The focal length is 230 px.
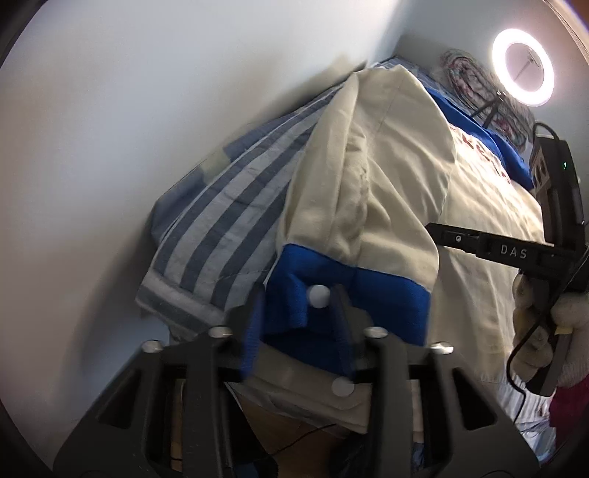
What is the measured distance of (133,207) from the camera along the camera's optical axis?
14.2cm

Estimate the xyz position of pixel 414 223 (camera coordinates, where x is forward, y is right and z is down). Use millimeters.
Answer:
(148, 85, -6)

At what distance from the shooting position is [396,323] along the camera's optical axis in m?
0.100

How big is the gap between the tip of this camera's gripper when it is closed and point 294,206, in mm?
49

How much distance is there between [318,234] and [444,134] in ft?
0.863

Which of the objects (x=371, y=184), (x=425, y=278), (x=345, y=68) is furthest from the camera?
(x=345, y=68)

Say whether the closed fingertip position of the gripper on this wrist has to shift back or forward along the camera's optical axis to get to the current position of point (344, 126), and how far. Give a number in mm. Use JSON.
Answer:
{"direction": "forward", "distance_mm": 38}

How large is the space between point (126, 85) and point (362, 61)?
60.1 centimetres

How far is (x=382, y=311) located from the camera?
105 mm

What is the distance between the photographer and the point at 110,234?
0.130 metres

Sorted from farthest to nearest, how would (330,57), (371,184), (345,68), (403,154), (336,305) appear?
(345,68)
(330,57)
(403,154)
(371,184)
(336,305)

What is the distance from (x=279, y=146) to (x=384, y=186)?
8.6cm

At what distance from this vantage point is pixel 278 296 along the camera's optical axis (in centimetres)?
10.5

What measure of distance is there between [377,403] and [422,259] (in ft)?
0.346

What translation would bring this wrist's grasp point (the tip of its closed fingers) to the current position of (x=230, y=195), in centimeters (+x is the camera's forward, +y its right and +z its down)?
(0.3, -4.0, -5.7)

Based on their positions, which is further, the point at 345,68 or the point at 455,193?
the point at 345,68

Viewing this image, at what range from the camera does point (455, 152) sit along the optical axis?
0.231 m

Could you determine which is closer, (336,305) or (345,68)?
(336,305)

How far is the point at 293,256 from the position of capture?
0.370 feet

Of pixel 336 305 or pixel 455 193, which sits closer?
pixel 336 305

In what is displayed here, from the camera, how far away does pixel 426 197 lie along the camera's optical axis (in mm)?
183

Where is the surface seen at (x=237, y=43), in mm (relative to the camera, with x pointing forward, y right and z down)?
(138, -49, -159)

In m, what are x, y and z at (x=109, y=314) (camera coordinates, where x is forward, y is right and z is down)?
(0.156, -0.184, 0.082)

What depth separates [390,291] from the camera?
11.0 centimetres

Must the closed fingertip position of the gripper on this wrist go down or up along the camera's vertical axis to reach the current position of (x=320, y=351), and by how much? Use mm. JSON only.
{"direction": "down", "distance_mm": 25}

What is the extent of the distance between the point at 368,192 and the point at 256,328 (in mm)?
115
